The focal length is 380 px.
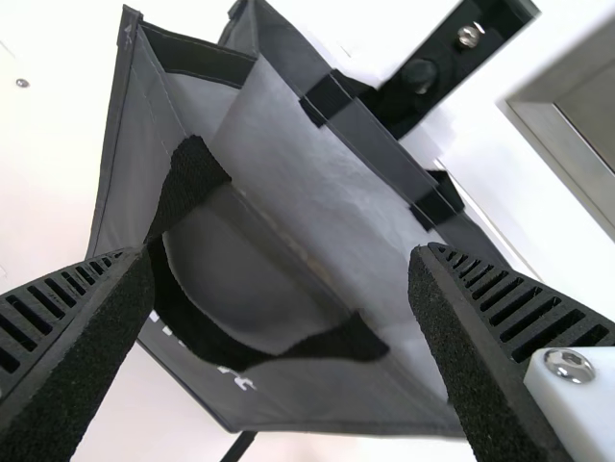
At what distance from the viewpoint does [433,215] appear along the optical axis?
288 millimetres

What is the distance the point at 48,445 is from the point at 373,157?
25.8cm

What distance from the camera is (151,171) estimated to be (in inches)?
9.11

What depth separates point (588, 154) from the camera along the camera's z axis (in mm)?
375

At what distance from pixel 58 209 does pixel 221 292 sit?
40.0 cm

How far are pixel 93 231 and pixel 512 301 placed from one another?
0.389 meters

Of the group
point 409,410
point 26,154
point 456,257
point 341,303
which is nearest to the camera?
point 456,257

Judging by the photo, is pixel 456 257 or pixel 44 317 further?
pixel 456 257

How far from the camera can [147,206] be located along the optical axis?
0.830 ft

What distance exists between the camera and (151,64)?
194mm

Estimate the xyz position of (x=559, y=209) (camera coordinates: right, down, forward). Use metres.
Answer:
(0.282, -0.023, 0.419)

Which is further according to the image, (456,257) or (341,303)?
(341,303)

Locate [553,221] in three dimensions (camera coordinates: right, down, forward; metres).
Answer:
(0.282, -0.010, 0.430)

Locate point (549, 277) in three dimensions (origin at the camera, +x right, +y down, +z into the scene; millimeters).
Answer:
(299, 59, 464)

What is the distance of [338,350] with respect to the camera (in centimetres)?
19.3

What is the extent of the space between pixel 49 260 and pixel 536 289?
554 millimetres

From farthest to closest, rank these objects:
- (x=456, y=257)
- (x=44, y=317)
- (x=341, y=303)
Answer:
(x=341, y=303)
(x=456, y=257)
(x=44, y=317)

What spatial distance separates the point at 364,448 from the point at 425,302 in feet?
1.943

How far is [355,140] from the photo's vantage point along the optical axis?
0.939 feet

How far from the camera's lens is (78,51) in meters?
0.516

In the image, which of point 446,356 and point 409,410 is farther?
point 409,410

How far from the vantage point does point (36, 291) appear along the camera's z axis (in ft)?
0.280

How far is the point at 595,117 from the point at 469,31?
0.199m
